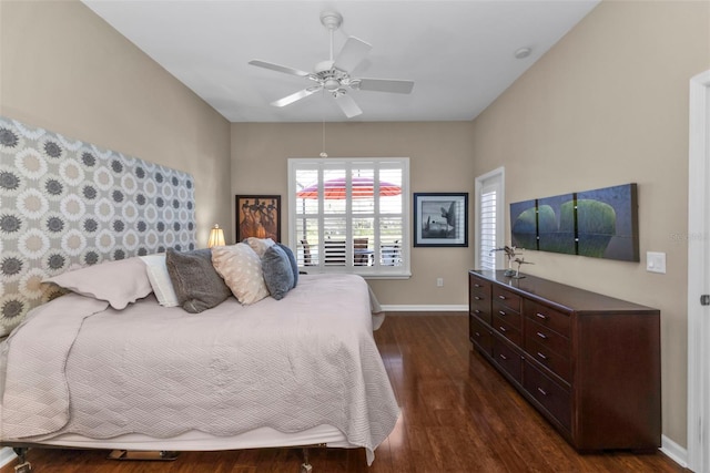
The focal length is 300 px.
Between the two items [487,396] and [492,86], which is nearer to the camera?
[487,396]

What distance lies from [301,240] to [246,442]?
3277 mm

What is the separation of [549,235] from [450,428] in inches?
72.8

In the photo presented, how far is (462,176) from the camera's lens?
4.64 m

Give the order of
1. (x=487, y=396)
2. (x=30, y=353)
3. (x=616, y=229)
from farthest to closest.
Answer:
(x=487, y=396), (x=616, y=229), (x=30, y=353)

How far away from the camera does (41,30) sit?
189cm

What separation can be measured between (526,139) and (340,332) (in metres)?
2.87

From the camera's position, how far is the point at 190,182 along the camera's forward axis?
3.44m

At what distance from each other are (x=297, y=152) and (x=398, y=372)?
341cm

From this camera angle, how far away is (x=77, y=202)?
6.76 ft

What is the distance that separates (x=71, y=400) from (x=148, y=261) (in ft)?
2.84

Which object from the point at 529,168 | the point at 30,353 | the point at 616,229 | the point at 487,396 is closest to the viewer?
the point at 30,353

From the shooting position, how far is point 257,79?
3268 millimetres

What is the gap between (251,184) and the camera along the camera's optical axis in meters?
4.68

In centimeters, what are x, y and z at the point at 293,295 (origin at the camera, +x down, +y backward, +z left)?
(45, -232, 47)

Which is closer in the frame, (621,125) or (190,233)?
(621,125)

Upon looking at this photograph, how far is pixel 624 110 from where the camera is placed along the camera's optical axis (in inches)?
79.1

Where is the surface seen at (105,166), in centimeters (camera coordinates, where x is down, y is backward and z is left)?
(-53, -230, 188)

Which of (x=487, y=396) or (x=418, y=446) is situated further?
(x=487, y=396)

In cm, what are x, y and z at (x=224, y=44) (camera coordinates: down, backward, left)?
(-169, -268, 115)

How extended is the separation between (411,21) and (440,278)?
3.38 metres

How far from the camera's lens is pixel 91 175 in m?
2.18

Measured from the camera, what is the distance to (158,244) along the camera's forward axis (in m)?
2.89
